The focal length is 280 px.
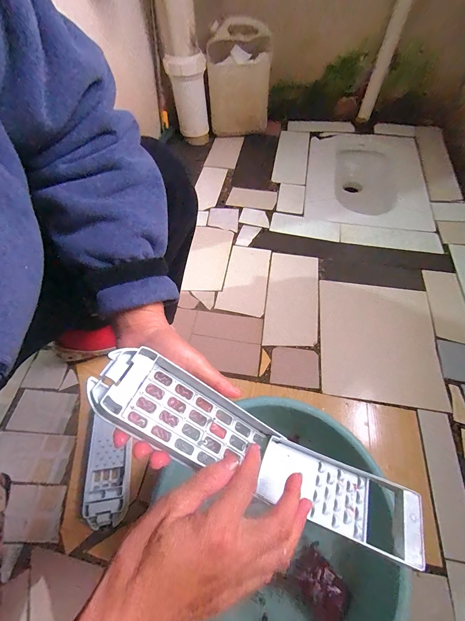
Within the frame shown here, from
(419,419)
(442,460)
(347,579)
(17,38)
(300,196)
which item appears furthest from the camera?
(300,196)

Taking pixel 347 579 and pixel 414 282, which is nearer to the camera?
pixel 347 579

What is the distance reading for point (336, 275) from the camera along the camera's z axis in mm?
751

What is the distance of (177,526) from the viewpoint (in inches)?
6.84

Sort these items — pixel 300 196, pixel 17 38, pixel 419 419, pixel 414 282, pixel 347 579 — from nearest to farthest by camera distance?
pixel 17 38 → pixel 347 579 → pixel 419 419 → pixel 414 282 → pixel 300 196

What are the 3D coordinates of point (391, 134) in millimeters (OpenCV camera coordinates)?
(649, -715, 1132)

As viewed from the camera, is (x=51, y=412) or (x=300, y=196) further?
(x=300, y=196)

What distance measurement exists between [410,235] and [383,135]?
1.806ft

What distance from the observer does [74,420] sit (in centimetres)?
52.7

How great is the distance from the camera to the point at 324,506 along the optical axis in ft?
0.826

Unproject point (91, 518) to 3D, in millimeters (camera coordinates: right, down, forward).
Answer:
(-221, 328, 429)

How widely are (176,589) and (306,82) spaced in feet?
4.970

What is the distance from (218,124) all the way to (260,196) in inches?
16.41

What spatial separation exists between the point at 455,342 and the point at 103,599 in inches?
30.28

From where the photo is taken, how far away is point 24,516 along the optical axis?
44.0 centimetres

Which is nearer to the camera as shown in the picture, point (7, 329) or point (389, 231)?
point (7, 329)

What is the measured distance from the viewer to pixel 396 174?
117.2 centimetres

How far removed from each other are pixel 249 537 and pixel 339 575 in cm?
32.0

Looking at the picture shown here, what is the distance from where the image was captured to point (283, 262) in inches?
30.88

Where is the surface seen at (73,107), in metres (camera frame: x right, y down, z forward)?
(-0.121, -0.155, 0.220)

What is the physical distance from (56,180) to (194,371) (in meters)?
0.209

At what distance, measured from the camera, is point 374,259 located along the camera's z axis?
792 millimetres

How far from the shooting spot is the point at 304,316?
2.219 ft
